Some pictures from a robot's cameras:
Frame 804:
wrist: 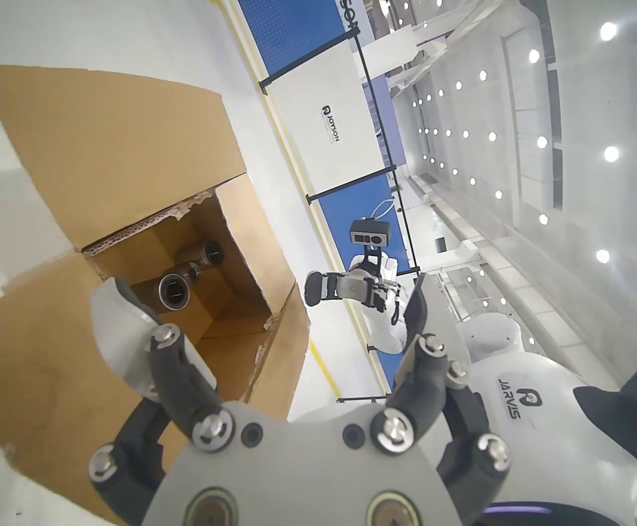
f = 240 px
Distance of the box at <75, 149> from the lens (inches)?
6.2

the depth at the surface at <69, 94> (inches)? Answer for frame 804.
6.0

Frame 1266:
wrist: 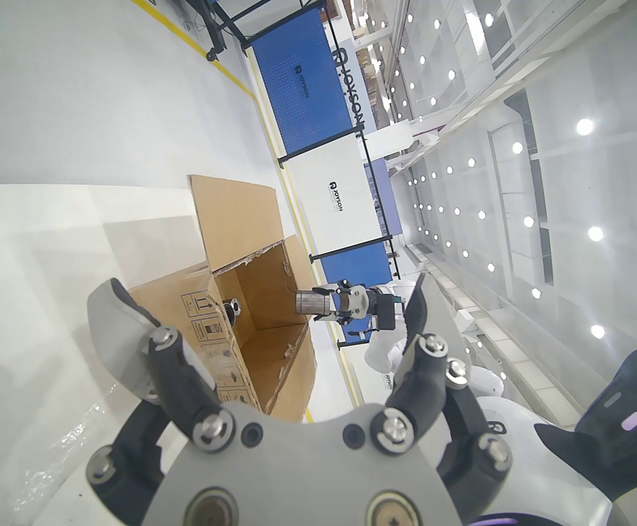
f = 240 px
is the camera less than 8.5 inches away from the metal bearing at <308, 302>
no

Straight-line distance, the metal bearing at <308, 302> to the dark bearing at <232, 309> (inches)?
6.1

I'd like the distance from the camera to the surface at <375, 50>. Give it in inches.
224.2

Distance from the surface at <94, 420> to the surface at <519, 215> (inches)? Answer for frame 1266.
251.1

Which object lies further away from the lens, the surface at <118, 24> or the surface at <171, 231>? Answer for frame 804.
surface at <118, 24>

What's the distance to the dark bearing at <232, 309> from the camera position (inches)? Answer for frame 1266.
18.3

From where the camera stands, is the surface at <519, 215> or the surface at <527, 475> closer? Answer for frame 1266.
surface at <527, 475>

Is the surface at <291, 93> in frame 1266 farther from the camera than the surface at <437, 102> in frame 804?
no

